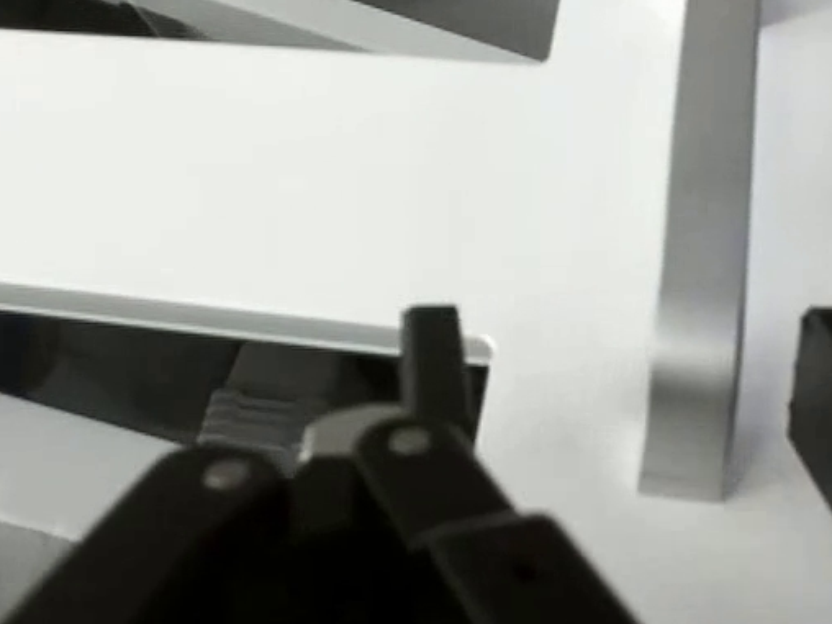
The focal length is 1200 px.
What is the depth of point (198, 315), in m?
0.210
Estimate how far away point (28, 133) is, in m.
0.233
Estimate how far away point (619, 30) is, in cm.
23.8
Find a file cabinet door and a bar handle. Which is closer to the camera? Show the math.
File cabinet door: pixel (49, 159), depth ≈ 22.9 cm
Bar handle: pixel (713, 215), depth ≈ 18.0 cm
Depths: 18.0 < 22.9
Answer: bar handle
